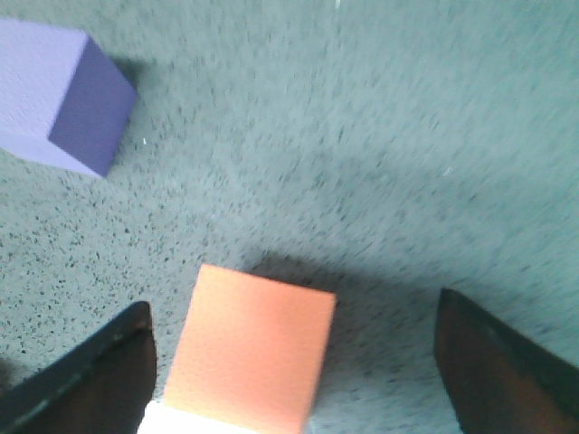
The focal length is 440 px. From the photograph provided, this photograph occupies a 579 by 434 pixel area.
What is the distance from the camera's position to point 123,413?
94 millimetres

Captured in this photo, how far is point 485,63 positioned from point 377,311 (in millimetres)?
164

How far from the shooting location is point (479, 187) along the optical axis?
25.4 cm

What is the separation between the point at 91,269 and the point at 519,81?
0.907 feet

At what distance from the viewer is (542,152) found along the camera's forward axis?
0.256 meters

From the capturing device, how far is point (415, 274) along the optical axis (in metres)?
0.245

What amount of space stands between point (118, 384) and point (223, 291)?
98mm

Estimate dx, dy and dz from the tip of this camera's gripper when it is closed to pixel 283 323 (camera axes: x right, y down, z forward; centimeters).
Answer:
(-0.4, 1.6, 6.7)

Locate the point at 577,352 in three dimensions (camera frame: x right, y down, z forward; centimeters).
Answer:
(14.8, 7.4, 22.8)

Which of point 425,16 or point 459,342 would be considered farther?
point 425,16

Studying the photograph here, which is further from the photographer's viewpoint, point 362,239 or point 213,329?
point 362,239

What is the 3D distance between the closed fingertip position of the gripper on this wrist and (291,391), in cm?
7.3

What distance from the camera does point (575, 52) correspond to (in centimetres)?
27.0

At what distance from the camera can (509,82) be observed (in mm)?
269

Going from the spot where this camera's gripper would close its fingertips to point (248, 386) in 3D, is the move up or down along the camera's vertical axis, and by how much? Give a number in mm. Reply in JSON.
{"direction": "down", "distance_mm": 40}

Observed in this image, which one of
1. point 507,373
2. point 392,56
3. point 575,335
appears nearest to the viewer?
point 507,373

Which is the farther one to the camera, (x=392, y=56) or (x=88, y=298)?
(x=392, y=56)

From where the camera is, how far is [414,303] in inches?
9.47

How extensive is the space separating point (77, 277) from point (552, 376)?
0.250 meters

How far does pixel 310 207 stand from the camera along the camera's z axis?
26.1cm

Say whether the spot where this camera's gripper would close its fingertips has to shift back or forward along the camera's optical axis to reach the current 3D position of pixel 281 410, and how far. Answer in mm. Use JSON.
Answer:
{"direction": "forward", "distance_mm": 59}

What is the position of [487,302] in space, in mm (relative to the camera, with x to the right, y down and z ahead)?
(106, 51, 238)

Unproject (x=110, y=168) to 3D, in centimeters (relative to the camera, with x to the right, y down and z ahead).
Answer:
(-10.8, -2.3, 27.6)

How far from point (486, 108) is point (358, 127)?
7.6cm

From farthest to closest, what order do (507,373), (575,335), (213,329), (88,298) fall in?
1. (88,298)
2. (575,335)
3. (213,329)
4. (507,373)

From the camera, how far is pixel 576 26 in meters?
0.274

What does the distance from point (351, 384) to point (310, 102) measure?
16.5 centimetres
